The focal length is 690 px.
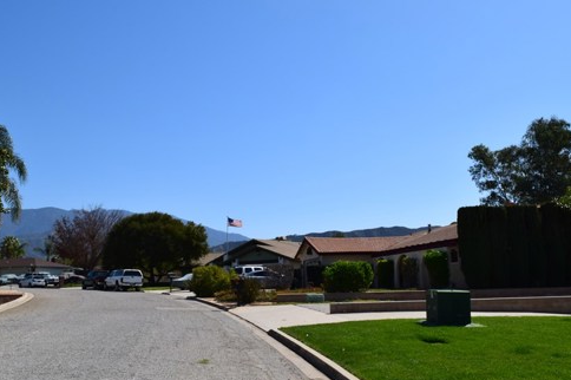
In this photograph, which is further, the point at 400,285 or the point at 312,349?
the point at 400,285

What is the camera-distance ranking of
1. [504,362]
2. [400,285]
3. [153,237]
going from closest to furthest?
[504,362], [400,285], [153,237]

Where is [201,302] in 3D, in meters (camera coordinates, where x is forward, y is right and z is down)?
(35.47, -4.35, 5.81)

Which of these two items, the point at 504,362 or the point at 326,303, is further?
the point at 326,303

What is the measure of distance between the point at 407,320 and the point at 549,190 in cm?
4328

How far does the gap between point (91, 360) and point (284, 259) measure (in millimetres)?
49584

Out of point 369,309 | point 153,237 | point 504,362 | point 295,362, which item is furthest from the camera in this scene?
point 153,237

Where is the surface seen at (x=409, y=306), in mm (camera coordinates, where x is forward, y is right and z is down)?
(24746, 4458, 4166)

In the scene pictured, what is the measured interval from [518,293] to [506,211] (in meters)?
4.35

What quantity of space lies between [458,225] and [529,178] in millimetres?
28288

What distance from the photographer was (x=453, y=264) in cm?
3621

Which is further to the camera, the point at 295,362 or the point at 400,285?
the point at 400,285

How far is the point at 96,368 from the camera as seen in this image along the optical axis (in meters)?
11.2

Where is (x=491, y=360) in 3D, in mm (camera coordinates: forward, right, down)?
(10834, 3226, 2673)

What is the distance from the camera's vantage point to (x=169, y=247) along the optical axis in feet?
236

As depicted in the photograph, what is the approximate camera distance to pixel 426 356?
450 inches

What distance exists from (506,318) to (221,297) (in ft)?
61.8

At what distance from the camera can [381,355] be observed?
1191 cm

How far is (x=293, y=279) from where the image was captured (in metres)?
43.3

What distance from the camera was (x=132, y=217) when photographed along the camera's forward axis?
74.0 meters

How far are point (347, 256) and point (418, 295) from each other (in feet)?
63.1

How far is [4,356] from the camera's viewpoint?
42.5ft

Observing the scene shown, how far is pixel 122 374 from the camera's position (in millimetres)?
10685
